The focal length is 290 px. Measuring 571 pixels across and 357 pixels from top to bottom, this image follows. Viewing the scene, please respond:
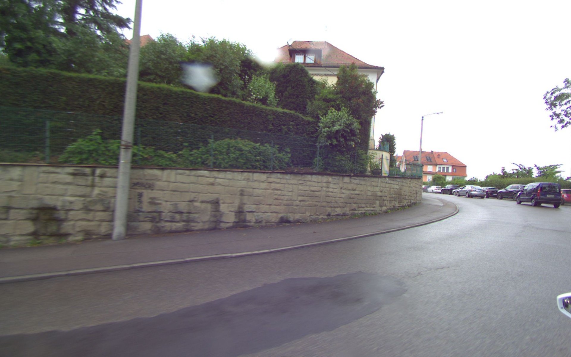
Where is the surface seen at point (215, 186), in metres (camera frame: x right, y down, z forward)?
(-2.23, 0.17, 8.99)

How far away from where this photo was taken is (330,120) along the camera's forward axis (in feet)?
37.4

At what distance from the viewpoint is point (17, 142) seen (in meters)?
7.24

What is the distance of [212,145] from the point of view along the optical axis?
9.26 meters

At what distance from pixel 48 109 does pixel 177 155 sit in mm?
3292

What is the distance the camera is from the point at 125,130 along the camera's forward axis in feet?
24.3

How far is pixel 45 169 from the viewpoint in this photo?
698 cm

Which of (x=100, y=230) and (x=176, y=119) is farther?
(x=176, y=119)

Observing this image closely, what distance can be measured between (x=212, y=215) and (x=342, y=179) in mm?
5919

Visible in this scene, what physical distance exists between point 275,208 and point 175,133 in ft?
13.1

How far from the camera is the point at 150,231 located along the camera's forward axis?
8.11 metres

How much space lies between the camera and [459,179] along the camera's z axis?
177 ft

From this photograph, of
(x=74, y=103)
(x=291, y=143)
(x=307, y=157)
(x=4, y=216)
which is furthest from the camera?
(x=307, y=157)

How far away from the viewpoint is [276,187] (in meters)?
10.2

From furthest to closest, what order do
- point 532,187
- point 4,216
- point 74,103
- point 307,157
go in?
point 532,187
point 307,157
point 74,103
point 4,216

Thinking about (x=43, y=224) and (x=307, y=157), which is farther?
(x=307, y=157)

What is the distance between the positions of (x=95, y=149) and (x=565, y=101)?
40185mm

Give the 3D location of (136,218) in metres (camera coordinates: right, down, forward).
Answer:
(-4.04, 0.97, 7.85)

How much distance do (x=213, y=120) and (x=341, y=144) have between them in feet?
21.0

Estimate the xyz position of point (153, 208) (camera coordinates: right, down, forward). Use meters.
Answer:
(-3.69, 0.74, 8.08)

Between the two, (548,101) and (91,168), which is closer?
(91,168)

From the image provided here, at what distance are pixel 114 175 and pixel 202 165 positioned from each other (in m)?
2.41

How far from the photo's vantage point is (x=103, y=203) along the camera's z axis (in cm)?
751
